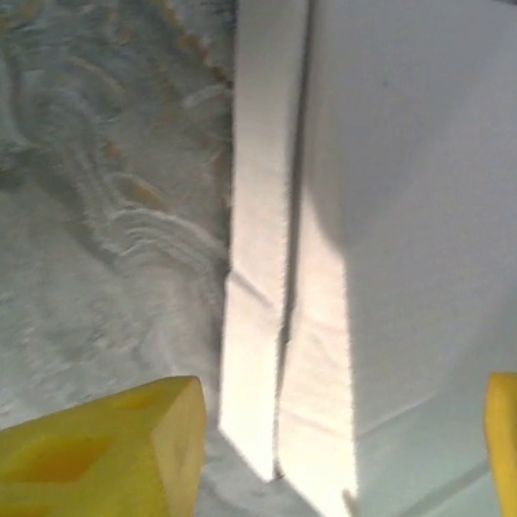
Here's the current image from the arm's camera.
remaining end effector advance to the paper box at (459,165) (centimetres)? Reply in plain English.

That'd be 5.5 cm.

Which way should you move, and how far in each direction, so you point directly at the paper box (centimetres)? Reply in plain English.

Translate 2.9 cm to the right and 2.3 cm up.

